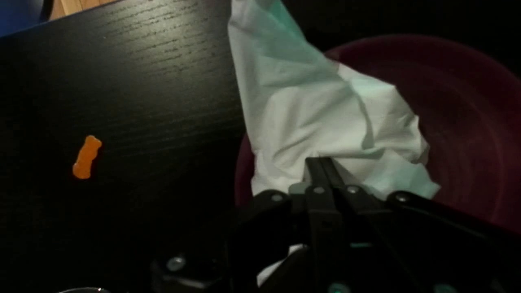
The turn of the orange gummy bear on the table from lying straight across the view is 65°.
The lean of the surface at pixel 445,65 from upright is 38°.
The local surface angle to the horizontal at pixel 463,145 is 1°.
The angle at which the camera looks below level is 78°.
